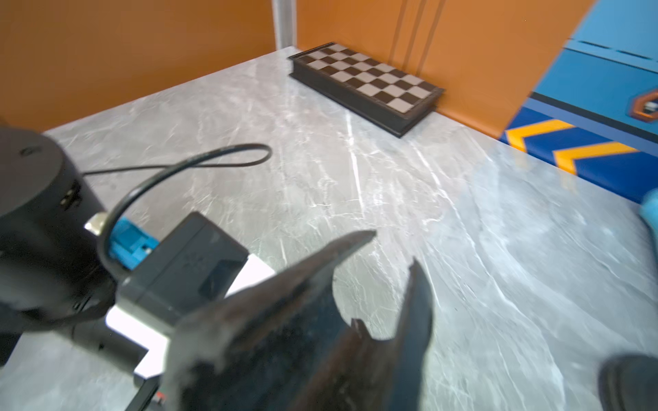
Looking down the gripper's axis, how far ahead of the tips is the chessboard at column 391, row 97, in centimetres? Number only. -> 41
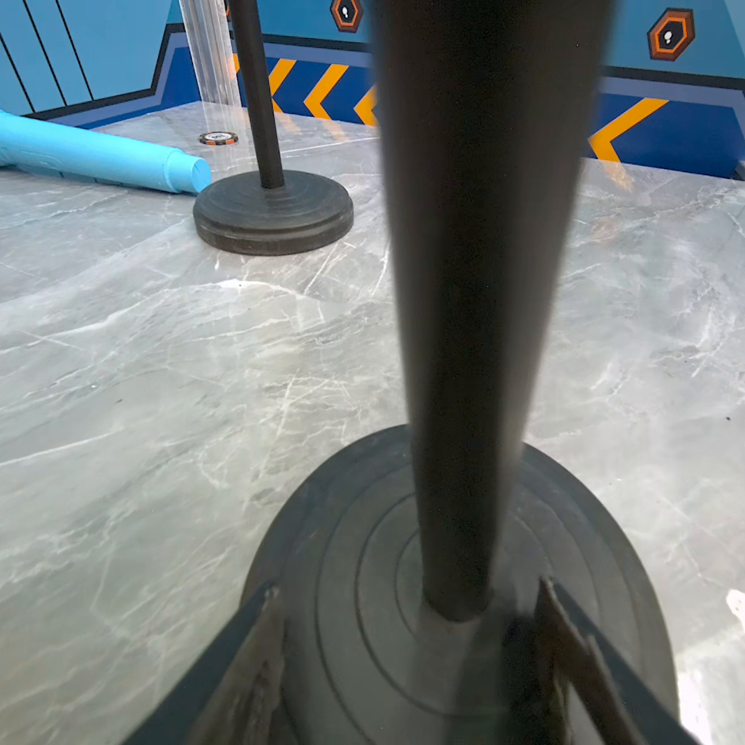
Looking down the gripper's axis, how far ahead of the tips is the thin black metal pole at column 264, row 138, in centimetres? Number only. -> 25
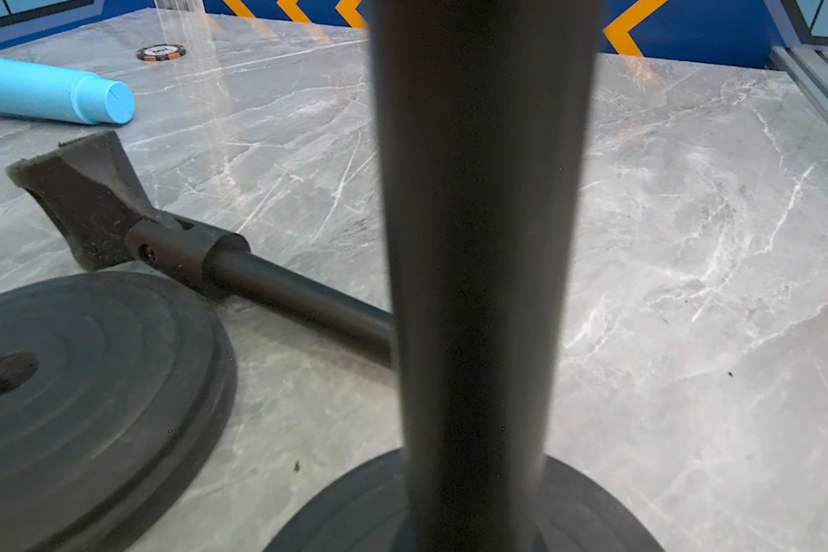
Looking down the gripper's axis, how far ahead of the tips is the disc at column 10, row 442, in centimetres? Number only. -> 3
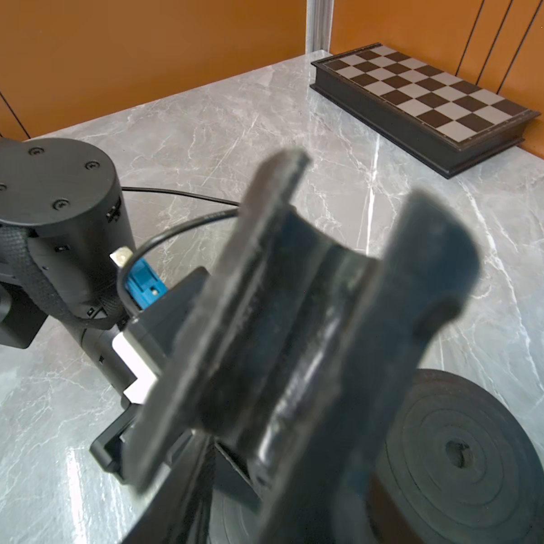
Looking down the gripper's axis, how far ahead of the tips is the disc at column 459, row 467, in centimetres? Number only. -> 6
